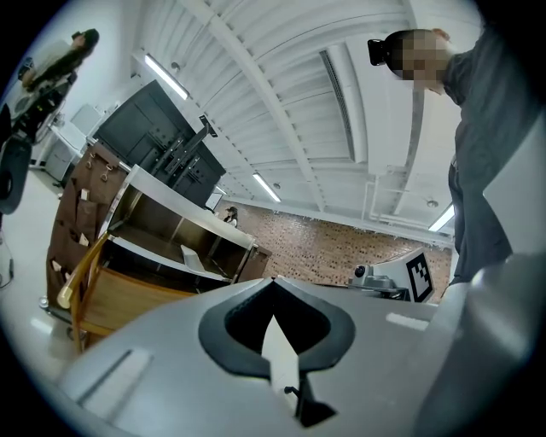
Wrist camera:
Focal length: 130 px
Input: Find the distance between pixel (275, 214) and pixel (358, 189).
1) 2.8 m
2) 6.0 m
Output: 1
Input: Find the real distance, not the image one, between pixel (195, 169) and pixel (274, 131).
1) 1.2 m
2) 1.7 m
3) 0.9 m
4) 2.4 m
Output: 2
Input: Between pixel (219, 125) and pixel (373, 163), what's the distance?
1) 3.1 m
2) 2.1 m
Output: 1
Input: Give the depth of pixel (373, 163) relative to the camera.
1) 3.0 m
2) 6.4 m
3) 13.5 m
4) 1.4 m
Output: 4
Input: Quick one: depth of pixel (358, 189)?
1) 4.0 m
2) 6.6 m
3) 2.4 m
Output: 3
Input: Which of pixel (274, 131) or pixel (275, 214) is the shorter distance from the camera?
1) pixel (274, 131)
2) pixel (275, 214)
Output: 1
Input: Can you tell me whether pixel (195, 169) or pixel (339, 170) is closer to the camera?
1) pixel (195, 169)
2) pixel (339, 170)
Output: 1
